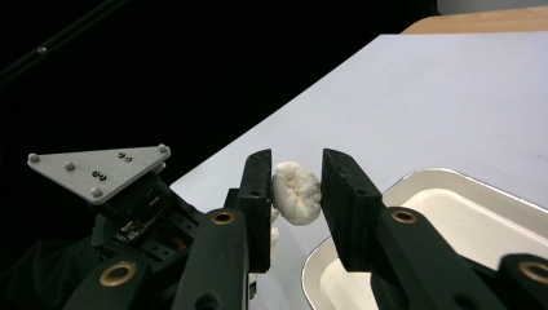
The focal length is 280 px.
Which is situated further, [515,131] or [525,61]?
[525,61]

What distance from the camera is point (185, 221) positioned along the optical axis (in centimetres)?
22.8

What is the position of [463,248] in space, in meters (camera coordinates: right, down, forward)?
(0.129, 0.064, 0.189)

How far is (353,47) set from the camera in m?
1.288

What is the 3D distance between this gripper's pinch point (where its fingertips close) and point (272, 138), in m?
0.349

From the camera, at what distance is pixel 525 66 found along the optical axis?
28.9 cm

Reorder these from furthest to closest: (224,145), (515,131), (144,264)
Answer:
1. (224,145)
2. (515,131)
3. (144,264)

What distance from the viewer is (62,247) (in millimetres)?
367

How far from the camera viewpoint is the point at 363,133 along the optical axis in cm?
34.7

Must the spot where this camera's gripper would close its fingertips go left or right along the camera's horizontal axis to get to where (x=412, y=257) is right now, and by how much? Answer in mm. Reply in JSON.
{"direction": "right", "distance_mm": 18}

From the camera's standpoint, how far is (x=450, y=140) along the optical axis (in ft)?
0.878

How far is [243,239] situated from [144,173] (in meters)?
0.153

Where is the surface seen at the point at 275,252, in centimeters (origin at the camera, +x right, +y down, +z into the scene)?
(0.2, 9.6, 27.6)

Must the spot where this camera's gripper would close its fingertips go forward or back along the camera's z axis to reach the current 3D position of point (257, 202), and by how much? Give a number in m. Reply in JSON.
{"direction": "back", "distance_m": 0.038}

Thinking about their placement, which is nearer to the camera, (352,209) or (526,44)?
(352,209)

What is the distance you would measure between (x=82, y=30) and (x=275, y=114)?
34.63 inches

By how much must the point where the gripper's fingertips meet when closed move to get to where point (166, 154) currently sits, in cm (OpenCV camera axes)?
(-8.6, -0.7, 8.8)

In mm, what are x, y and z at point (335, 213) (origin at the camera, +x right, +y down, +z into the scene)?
(19, 18, 86)

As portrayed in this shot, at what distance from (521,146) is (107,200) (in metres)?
0.314

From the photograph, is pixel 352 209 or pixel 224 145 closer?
pixel 352 209

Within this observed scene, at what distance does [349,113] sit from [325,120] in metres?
0.038

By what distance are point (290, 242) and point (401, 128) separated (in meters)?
0.178

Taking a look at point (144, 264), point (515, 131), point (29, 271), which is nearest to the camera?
point (144, 264)

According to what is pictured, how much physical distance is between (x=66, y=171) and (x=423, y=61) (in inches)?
17.20

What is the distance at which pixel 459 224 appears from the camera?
203mm

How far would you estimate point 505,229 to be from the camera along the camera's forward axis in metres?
0.184

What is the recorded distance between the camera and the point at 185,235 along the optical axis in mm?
225
